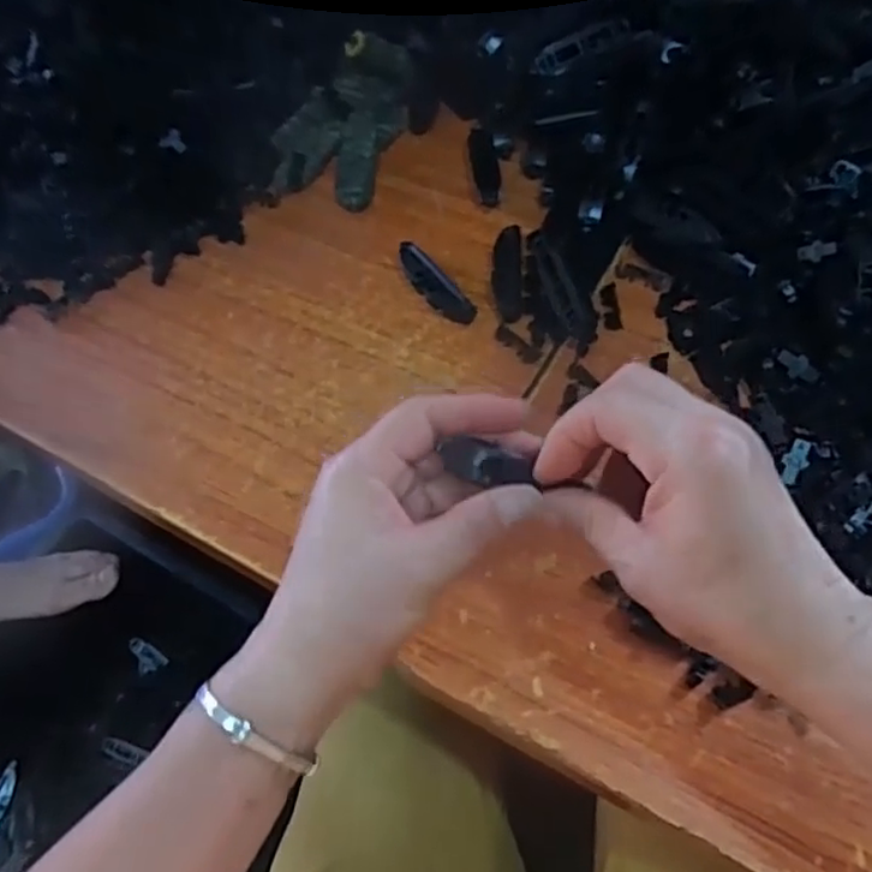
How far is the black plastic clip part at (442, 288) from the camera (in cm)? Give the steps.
Edge pixels: (399, 246), (472, 322)
Physical size: about 7.2 cm
Apparent size = sqrt((472 - 399)^2 + (322 - 246)^2) = 105 px
Focal length: about 780 px
Distance from the camera = focal length * physical size / apparent size = 780 * 7.2 / 105 = 53.5 cm
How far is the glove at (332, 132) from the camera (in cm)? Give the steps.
Edge pixels: (361, 30), (279, 197)
Physical size: about 14.6 cm
Apparent size = sqrt((361 - 279)^2 + (197 - 30)^2) = 186 px
Distance from the camera = focal length * physical size / apparent size = 780 * 14.6 / 186 = 61.2 cm
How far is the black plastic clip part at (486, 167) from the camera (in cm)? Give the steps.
Edge pixels: (477, 126), (493, 207)
Physical size: about 6.2 cm
Apparent size = sqrt((493 - 477)^2 + (207 - 126)^2) = 83 px
Distance from the camera = focal length * physical size / apparent size = 780 * 6.2 / 83 = 58.3 cm
